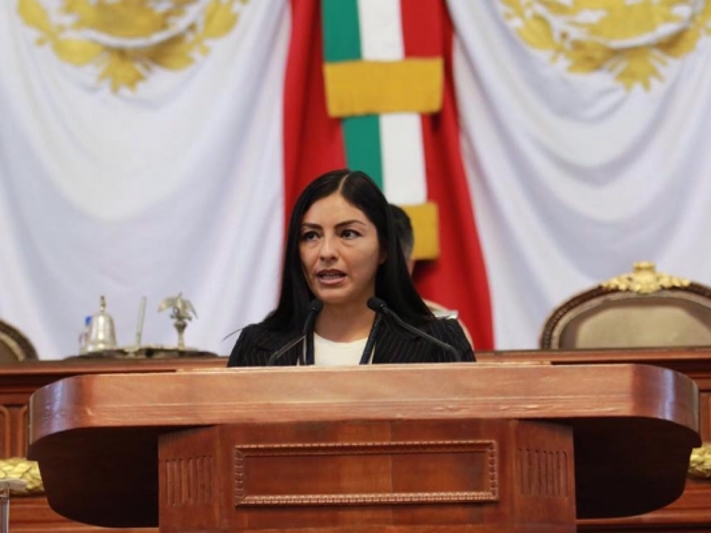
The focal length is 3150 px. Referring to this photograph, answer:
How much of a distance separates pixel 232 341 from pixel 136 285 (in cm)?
41

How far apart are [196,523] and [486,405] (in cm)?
42

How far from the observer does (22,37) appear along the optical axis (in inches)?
462

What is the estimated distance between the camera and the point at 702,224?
11215mm

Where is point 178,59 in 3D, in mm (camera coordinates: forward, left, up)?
(11773, 664, 776)

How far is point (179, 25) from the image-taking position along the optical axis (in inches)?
464

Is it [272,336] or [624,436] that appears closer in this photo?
[624,436]

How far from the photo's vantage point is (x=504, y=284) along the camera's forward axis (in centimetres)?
1139

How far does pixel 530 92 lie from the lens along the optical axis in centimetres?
1152

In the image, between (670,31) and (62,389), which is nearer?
(62,389)

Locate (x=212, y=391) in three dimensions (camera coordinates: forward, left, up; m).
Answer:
(4.30, 0.20, -0.17)

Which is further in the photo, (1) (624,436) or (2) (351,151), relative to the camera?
(2) (351,151)

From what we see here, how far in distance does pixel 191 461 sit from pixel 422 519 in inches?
13.0

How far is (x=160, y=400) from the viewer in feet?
14.2

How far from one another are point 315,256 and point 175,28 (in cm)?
596

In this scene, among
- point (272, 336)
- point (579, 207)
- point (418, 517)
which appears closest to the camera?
point (418, 517)

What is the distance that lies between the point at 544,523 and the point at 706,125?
7.20 m

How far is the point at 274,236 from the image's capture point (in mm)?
11509

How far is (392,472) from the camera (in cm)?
427

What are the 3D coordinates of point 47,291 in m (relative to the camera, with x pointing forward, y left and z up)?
(11.45, 1.12, -0.09)

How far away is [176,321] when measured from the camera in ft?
31.7

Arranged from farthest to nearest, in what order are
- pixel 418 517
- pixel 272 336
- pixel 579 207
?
pixel 579 207, pixel 272 336, pixel 418 517

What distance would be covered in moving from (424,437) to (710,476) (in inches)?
133
